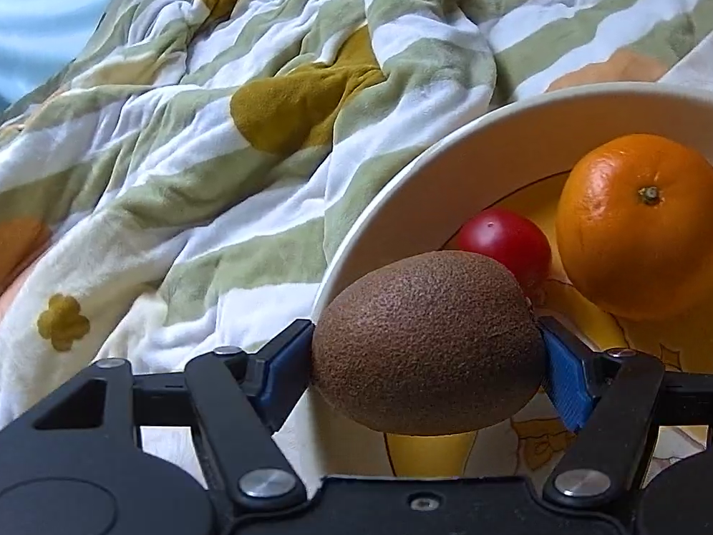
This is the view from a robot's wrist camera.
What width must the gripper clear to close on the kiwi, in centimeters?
Roughly 5.5 centimeters.
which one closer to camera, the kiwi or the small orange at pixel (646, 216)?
The kiwi.
